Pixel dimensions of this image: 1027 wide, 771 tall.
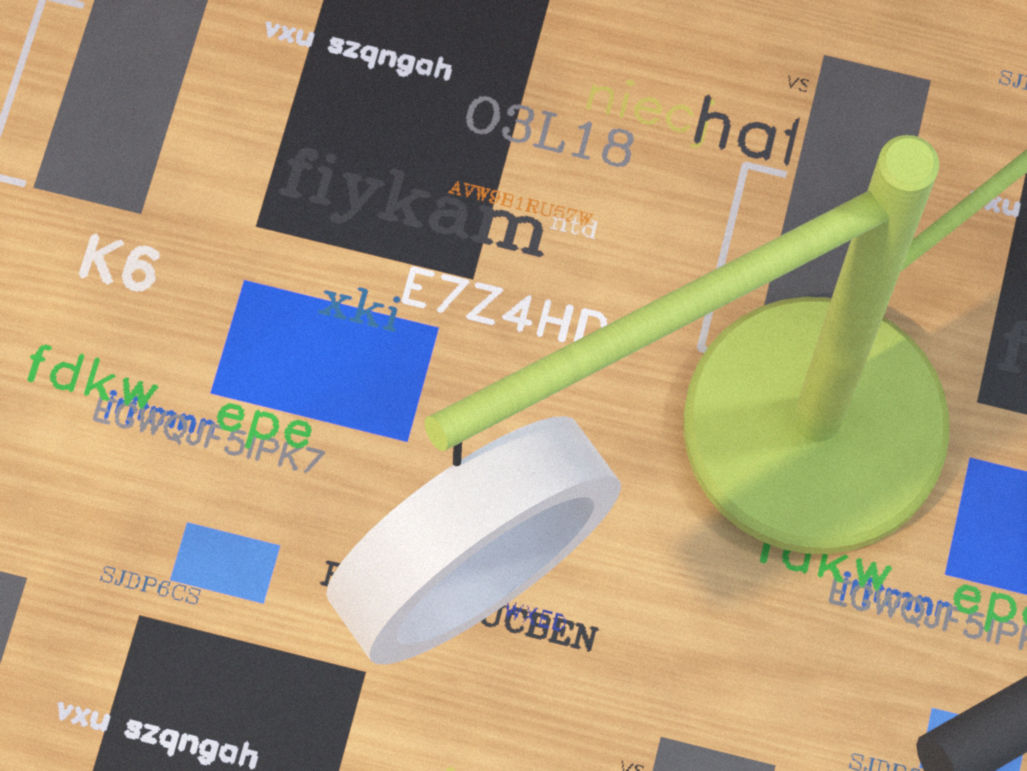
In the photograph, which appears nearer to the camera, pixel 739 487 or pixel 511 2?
pixel 739 487

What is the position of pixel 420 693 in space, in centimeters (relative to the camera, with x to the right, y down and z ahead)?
(-3.4, 11.4, 122.4)

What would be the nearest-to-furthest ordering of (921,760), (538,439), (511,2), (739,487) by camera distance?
(538,439) < (921,760) < (739,487) < (511,2)

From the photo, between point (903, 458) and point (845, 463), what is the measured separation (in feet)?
0.073

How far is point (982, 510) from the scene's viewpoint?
1.255 m

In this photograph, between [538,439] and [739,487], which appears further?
[739,487]

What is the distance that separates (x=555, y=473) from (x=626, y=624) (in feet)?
0.773

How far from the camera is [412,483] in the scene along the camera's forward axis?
1.252 metres

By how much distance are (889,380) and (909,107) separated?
12.2 cm

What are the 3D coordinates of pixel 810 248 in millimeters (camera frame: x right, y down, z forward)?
(92, -42, 1025)

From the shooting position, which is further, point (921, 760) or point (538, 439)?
point (921, 760)

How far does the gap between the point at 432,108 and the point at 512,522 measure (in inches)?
13.37

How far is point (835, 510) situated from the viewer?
1238 millimetres

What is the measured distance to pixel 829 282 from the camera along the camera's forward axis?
128.5cm

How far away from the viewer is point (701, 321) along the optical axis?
4.191 feet

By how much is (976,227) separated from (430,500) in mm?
372

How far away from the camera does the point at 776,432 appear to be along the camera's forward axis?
4.095 ft

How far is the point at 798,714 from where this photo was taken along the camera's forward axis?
1226 mm

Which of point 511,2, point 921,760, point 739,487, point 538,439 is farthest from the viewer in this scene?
point 511,2

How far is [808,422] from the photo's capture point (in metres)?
1.233

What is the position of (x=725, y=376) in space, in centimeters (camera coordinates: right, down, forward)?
(8.1, -0.3, 125.5)

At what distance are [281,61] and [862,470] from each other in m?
0.283

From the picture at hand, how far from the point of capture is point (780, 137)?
1305 mm
